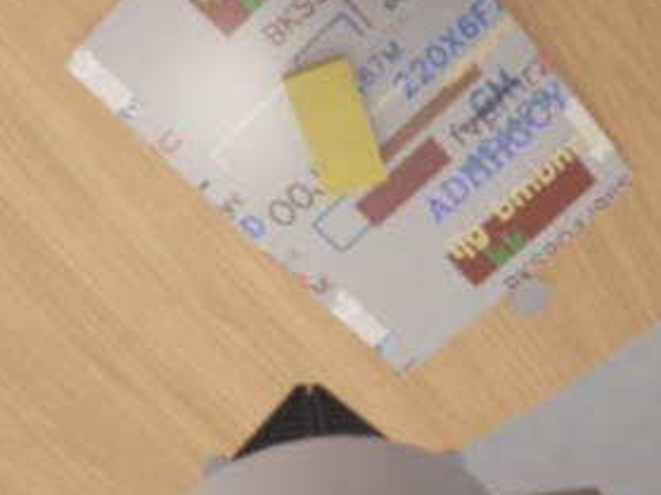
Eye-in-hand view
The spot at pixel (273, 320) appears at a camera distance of 15 inches.
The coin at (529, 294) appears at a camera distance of 15 inches.
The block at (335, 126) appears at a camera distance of 12 inches.
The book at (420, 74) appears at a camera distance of 13 inches.
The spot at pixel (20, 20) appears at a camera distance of 12 inches.
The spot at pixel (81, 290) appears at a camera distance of 15 inches.
